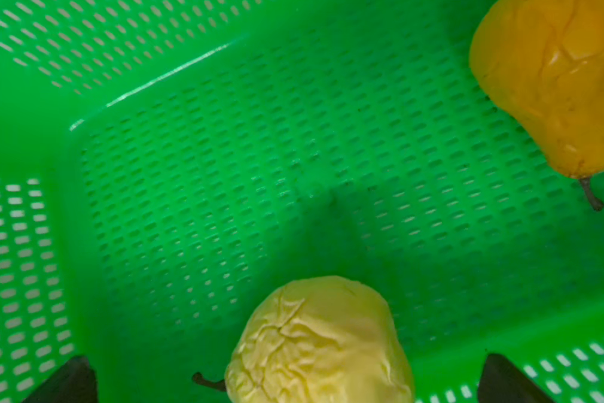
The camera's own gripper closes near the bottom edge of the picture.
Ignoring left-right and up-down, how far ahead of the fingers along the approach axis is the pale cream-yellow pear at pixel (x=317, y=371) in centimeters? Leave out the unit.
=> 3.8
sideways move needed to align with the pale cream-yellow pear at pixel (x=317, y=371) in centimeters? Leave out the unit. Use signs: + is left.
=> -1.4
